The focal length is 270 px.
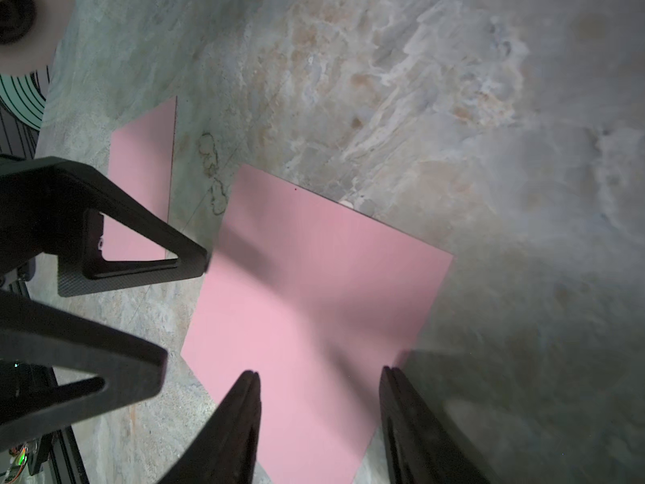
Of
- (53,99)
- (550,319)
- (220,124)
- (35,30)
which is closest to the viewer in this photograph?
(550,319)

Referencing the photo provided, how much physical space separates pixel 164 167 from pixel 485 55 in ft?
0.648

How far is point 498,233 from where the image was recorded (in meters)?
0.084

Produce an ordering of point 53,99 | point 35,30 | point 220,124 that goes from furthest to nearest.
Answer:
1. point 53,99
2. point 220,124
3. point 35,30

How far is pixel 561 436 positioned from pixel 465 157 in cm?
7.8

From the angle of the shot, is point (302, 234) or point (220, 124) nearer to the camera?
point (302, 234)

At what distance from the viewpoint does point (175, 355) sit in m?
0.168

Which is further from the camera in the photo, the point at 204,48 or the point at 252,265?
the point at 204,48

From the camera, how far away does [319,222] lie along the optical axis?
11.8 centimetres

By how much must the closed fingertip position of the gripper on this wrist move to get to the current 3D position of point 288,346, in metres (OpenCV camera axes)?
(-0.013, -0.006, 0.026)

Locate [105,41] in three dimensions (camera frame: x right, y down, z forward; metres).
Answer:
(-0.244, -0.209, 0.295)

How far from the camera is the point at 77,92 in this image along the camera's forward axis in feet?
1.120

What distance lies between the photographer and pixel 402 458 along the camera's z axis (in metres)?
0.082

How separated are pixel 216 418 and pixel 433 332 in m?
0.071

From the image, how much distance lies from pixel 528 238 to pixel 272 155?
0.355ft

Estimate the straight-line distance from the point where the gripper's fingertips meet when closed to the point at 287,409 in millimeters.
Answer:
34

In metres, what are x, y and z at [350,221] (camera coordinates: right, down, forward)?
(0.011, -0.008, 0.110)

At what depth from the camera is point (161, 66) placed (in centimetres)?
21.0

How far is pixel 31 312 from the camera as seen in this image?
0.081 meters

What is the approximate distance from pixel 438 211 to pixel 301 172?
0.201 ft

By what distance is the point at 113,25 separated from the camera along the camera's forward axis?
283 mm

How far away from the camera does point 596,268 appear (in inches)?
2.87

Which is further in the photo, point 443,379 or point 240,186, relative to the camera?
point 240,186

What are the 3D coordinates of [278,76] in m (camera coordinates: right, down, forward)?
(-0.023, -0.078, 0.136)

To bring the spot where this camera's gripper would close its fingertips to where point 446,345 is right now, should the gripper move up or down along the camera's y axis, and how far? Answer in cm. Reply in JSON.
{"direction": "up", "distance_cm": 1.8}

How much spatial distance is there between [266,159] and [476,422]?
0.129 meters

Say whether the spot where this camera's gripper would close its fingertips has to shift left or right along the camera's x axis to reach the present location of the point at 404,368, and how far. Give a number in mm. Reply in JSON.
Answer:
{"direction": "right", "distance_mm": 30}
